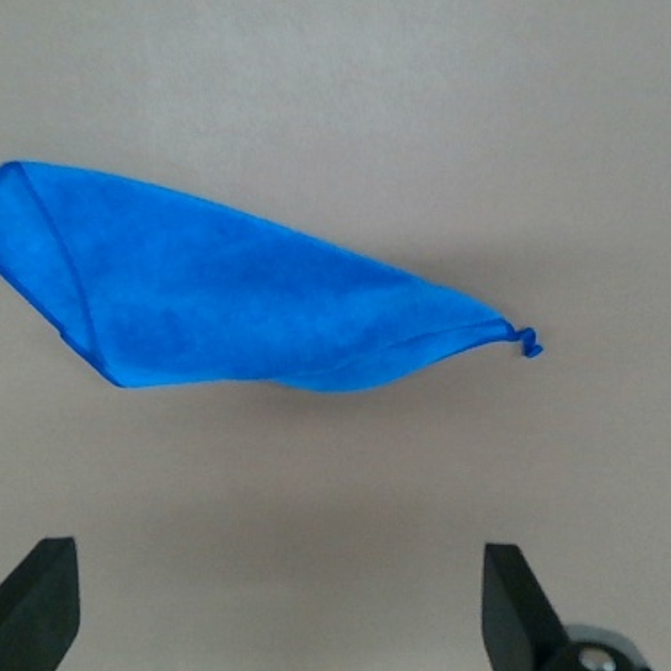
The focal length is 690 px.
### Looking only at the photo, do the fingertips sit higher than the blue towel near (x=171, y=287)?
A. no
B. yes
A.

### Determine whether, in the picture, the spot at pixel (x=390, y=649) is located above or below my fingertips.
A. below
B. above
A.

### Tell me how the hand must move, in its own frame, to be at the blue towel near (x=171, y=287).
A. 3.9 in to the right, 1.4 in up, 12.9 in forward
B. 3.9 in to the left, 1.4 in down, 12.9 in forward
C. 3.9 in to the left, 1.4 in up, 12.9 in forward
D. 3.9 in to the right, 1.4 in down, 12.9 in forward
C.

